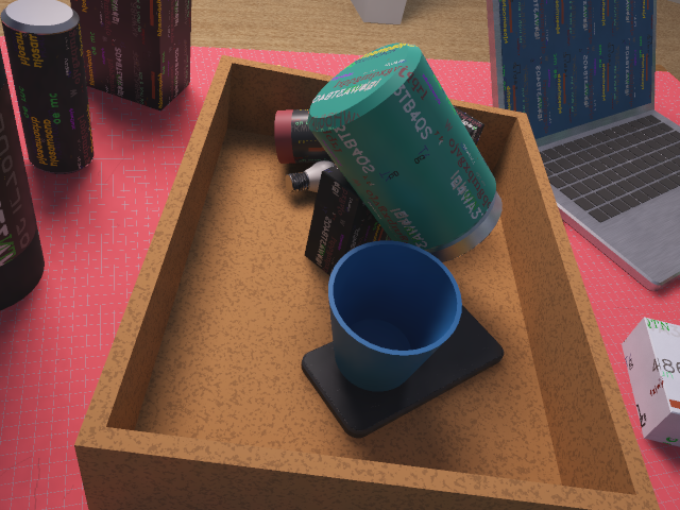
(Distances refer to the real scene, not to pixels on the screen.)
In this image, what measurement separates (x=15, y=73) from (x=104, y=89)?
164 mm

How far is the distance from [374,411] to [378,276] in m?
0.090

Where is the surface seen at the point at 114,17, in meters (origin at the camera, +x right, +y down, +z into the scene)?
(-0.209, -0.220, 0.572)

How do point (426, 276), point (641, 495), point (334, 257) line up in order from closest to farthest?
point (641, 495) < point (426, 276) < point (334, 257)

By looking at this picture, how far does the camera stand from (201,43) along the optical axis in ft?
6.625

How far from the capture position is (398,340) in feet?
1.453

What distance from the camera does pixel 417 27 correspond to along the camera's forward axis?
2.432 metres

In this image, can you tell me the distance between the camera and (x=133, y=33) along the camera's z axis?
577 mm

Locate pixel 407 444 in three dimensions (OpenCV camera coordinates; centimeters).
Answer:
(4.4, 12.5, 40.7)

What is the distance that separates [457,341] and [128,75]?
40.9 cm

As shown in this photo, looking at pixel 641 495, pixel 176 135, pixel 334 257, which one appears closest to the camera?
pixel 641 495

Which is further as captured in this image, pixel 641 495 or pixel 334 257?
pixel 334 257

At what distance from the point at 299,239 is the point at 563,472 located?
0.880ft

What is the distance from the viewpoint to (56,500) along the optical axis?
1.130 ft

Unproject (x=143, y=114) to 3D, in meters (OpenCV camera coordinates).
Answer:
(-0.196, -0.141, 0.618)

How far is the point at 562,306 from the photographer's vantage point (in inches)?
17.58

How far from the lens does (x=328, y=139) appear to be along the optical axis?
1.289 feet

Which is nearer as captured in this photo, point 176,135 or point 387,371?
point 387,371

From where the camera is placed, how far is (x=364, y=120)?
0.372 metres

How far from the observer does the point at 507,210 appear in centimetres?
58.7

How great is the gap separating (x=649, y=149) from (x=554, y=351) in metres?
0.409

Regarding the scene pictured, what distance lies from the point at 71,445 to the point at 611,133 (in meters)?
0.670

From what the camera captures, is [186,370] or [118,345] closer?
[118,345]
